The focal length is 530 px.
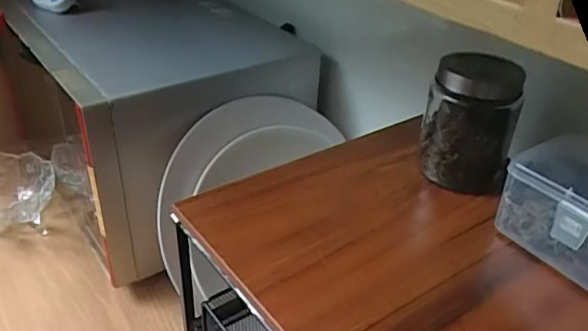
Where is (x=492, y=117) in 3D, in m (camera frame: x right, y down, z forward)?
(0.165, -0.040, 0.442)

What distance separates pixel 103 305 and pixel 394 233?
418 millimetres

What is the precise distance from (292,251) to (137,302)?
35.9 cm

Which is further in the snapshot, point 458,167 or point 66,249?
point 66,249

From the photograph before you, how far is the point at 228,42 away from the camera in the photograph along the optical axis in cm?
61.0

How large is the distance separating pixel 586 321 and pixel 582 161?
128 millimetres

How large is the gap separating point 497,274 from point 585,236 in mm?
63

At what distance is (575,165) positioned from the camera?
0.41 meters

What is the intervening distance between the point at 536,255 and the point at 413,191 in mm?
112

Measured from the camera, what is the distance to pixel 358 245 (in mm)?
392

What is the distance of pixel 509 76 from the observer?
413 millimetres

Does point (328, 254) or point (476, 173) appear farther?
point (476, 173)

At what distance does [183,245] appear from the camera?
442 millimetres

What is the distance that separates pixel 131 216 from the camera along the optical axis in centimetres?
65.3

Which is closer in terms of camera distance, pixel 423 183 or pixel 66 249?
pixel 423 183

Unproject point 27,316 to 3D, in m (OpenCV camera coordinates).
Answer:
(-0.322, 0.182, 0.643)

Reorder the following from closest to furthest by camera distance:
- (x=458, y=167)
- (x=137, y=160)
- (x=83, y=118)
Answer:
(x=458, y=167) < (x=83, y=118) < (x=137, y=160)

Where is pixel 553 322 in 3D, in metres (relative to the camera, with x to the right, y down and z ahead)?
(0.168, 0.101, 0.344)

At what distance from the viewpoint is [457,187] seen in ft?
1.50

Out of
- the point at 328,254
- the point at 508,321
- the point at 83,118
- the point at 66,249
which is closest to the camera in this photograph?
the point at 508,321

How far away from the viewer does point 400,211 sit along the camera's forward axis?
437mm

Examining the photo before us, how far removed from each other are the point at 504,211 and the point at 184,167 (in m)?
0.35

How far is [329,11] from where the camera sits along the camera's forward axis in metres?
0.83
